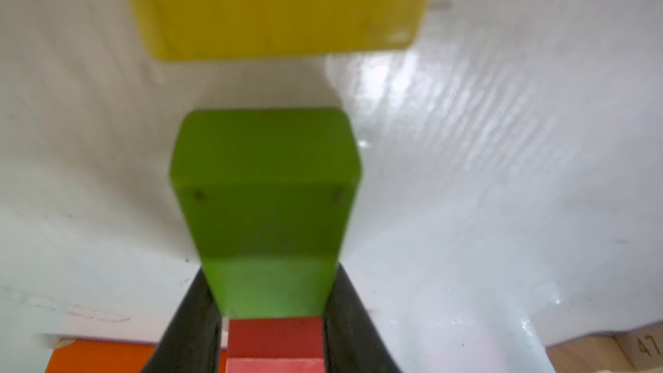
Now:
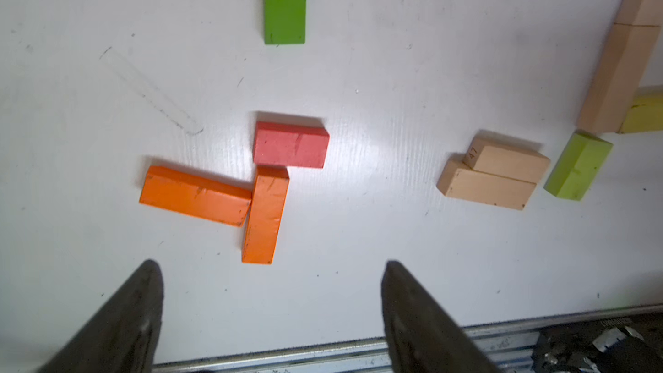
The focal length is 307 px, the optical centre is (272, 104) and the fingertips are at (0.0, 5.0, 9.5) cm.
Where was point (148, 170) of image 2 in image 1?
[57, 344]
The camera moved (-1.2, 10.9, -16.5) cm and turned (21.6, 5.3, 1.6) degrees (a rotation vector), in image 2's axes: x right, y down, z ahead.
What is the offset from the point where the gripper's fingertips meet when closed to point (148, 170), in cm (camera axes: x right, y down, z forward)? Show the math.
Match in image 1: (57, 344)
Lens distortion: small
With the camera's turn undone = (57, 344) rotated by (-21.6, -5.3, -1.6) degrees = (-129, 695)
Parallax in y = 695 - 170 = 525 px
Pixels from centre = 695 - 104 = 591 px
Depth = (focal length * move down - pixels from centre * move ahead) / parallax = (307 * 10.9 - 591 * (-16.5)) / 525 = (3346.3 - (-9751.5)) / 525 = 13097.8 / 525 = 24.9 cm
Right of the camera ≈ -10.1 cm
Down from the camera ≈ 5.0 cm
From the fingertips = (right, down, depth) - fingertips = (-10.1, 5.0, 24.9) - (0.0, 5.0, 9.5) = (-10.1, 0.0, 15.4) cm
Between the fingers? no
